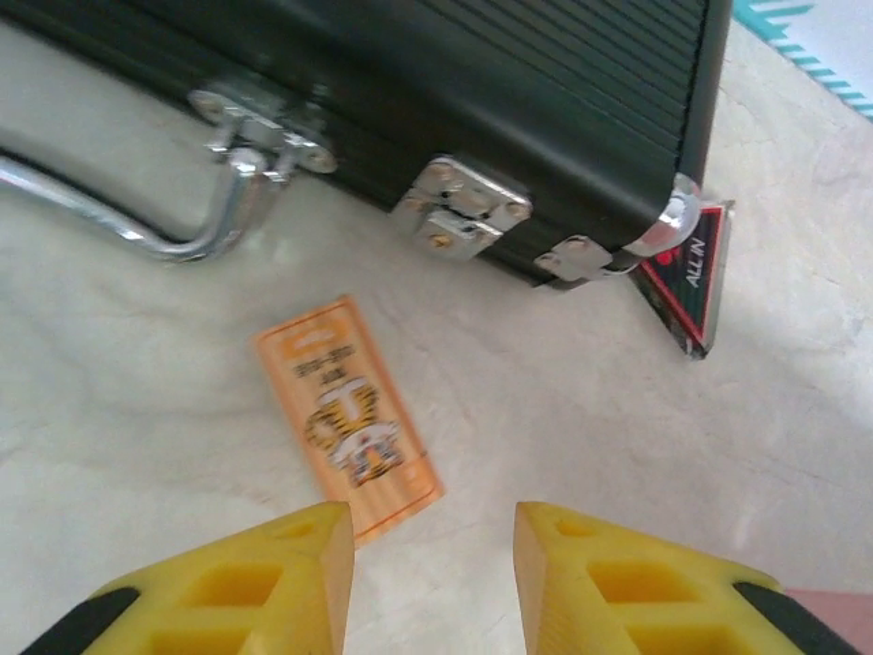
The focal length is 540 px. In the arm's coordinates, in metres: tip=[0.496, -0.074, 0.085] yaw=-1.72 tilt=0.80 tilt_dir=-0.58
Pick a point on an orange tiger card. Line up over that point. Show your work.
Orange tiger card: pixel (347, 416)
Spot straight below the gripper: (359, 514)
Gap right in the image ≈ -0.005 m
Gap up in the image ≈ 0.024 m
Image right, in the arm's axes = (cos(yaw), sin(yaw)) = (cos(-1.72), sin(-1.72)) = (-0.149, -0.989)
Image up, in the arm's axes = (-sin(yaw), cos(yaw)) = (0.989, -0.149)
Move = gap right * image right + gap up * image up = -0.005 * (-0.149, -0.989) + 0.024 * (0.989, -0.149) = (0.024, 0.001) m
Target = tip + move = (0.496, -0.074) + (0.024, 0.001) = (0.520, -0.073) m
Distance to move = sqrt(0.024^2 + 0.001^2) = 0.024 m
Lined up already (within 0.02 m)? 0.024 >= 0.02, so no
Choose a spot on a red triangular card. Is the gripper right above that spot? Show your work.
Red triangular card: pixel (693, 266)
Spot straight below the gripper: (359, 514)
Gap right in the image ≈ 0.128 m
Gap up in the image ≈ 0.084 m
Image right, in the arm's axes = (cos(yaw), sin(yaw)) = (cos(-1.72), sin(-1.72)) = (-0.149, -0.989)
Image up, in the arm's axes = (-sin(yaw), cos(yaw)) = (0.989, -0.149)
Move = gap right * image right + gap up * image up = 0.128 * (-0.149, -0.989) + 0.084 * (0.989, -0.149) = (0.064, -0.139) m
Target = tip + move = (0.496, -0.074) + (0.064, -0.139) = (0.560, -0.213) m
Distance to move = sqrt(0.064^2 + (-0.139)^2) = 0.153 m
Lined up (within 0.02 m)? 0.153 >= 0.02, so no
